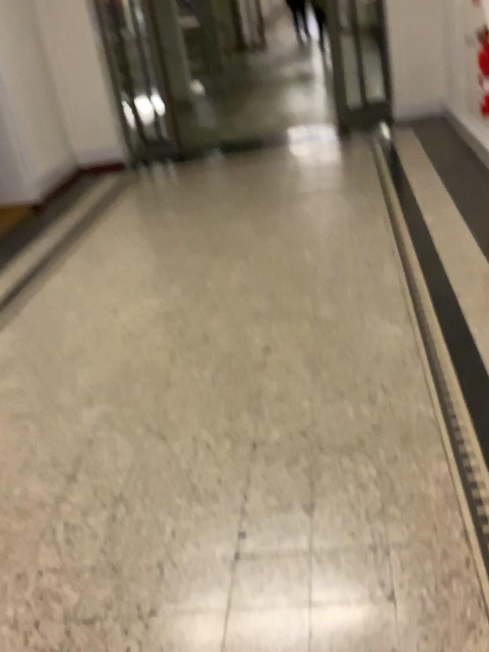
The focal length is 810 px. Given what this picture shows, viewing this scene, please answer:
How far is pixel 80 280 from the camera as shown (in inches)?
173

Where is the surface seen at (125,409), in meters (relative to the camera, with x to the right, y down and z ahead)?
(-0.45, 0.31, 3.05)

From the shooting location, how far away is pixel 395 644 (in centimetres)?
174

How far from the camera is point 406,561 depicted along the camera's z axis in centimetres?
196

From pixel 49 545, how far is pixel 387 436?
109 cm

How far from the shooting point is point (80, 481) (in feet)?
8.55

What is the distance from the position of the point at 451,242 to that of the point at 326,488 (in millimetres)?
2032

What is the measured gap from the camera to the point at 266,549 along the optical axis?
2.11 m

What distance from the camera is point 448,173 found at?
16.4 feet

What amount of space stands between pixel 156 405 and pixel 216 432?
0.37m

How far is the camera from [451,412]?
2604mm

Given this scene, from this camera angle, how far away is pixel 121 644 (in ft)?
6.10

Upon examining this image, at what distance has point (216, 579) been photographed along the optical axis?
2.02 metres

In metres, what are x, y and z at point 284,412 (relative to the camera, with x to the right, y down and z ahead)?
(0.14, 0.30, 2.82)

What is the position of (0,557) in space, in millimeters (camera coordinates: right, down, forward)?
(-696, 660, 2293)
